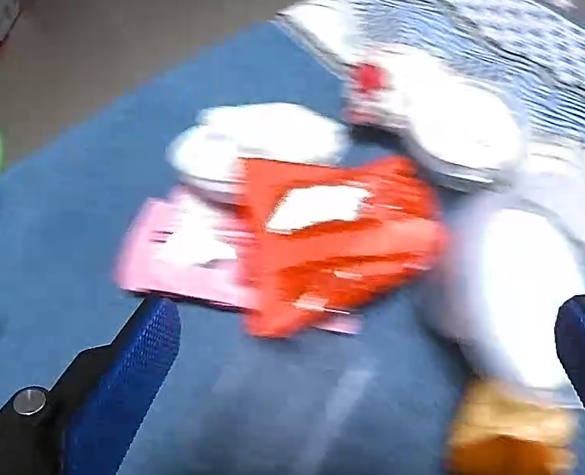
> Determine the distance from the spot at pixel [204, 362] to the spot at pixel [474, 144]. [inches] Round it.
Around 7 inches.
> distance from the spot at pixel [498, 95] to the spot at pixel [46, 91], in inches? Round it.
Somewhere around 83 inches.
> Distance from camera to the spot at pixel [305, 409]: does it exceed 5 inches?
yes
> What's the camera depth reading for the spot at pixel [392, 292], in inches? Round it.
The spot at pixel [392, 292] sits about 9 inches away.
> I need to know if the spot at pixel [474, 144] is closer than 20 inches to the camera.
yes
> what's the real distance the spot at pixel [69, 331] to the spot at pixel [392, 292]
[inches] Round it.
About 7 inches.
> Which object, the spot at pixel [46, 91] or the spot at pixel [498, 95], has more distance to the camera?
The spot at pixel [46, 91] is further away.
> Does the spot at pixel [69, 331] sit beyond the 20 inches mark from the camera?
no
